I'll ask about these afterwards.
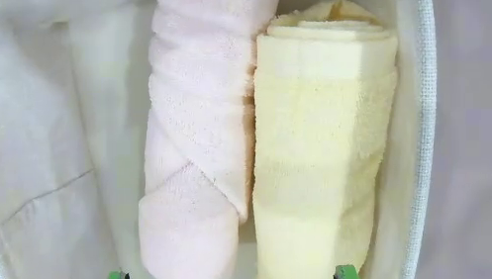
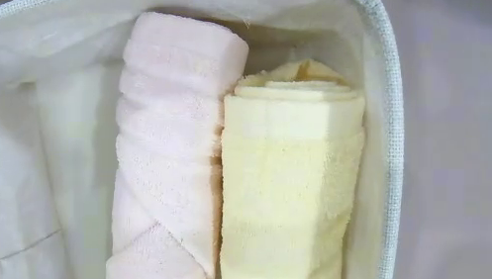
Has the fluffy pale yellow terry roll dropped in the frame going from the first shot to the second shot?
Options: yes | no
yes
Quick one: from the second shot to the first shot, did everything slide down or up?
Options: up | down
up
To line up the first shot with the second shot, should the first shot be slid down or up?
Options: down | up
down
